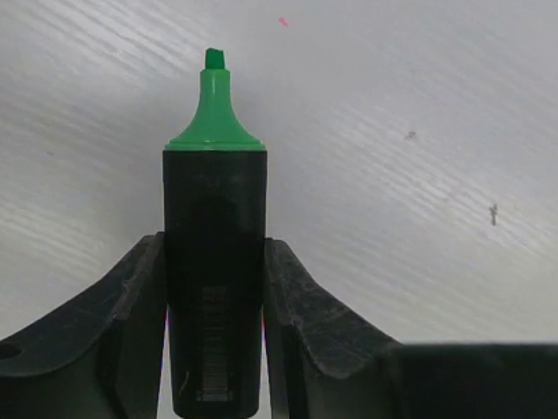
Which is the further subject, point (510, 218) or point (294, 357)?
point (510, 218)

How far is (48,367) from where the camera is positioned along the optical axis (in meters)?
0.061

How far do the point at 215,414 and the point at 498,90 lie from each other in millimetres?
149

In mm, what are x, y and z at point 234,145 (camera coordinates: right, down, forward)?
(-11, -15, 128)

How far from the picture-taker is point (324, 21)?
0.187 m

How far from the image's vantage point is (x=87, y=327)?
8.4 centimetres

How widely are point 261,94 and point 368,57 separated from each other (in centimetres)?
4.0

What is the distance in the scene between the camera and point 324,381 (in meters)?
0.044

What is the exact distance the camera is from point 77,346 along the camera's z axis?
75 millimetres

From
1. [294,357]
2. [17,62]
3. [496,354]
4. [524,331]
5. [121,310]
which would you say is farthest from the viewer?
[524,331]

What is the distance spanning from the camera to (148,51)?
0.179 meters

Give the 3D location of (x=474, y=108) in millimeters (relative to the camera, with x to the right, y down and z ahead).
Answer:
(71, -37, 201)

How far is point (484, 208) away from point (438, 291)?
3.6cm

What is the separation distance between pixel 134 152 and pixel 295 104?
0.194 feet

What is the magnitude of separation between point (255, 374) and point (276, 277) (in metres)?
0.044

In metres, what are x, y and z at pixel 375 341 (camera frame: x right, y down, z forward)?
(0.014, 0.019, 0.080)

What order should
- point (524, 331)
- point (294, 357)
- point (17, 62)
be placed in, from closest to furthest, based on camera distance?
point (294, 357), point (17, 62), point (524, 331)

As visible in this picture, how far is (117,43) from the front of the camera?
6.96 inches

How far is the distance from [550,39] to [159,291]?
172mm

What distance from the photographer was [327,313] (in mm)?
92

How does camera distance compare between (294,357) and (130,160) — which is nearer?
(294,357)

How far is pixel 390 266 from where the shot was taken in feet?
0.684
